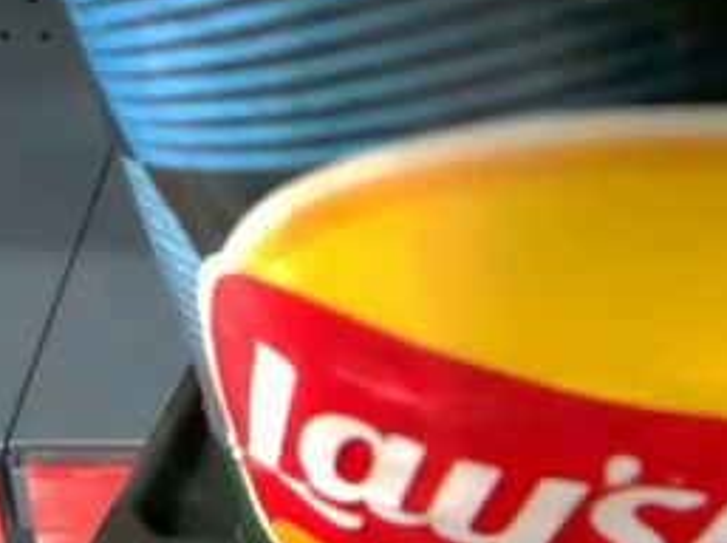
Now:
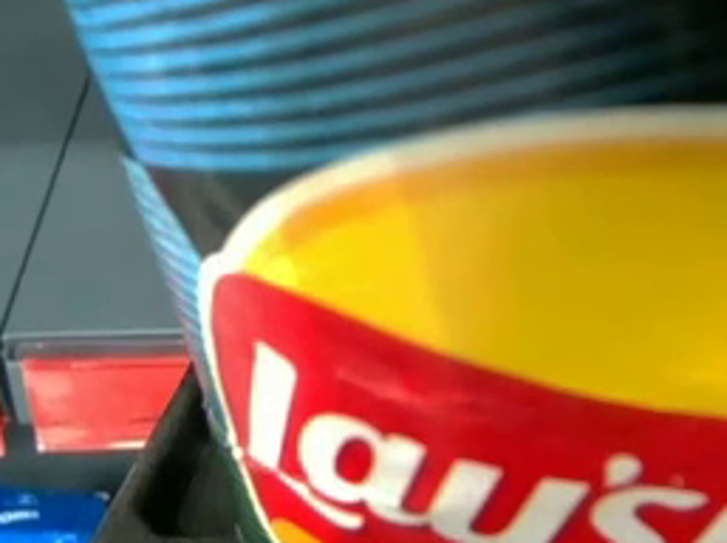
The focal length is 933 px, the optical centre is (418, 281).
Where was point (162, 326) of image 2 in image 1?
hidden
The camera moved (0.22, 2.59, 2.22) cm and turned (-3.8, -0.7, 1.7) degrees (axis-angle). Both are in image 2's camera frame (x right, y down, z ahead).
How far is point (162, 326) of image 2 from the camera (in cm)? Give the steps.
In image 1: hidden, so can't triangulate
Estimated depth: about 38.4 cm
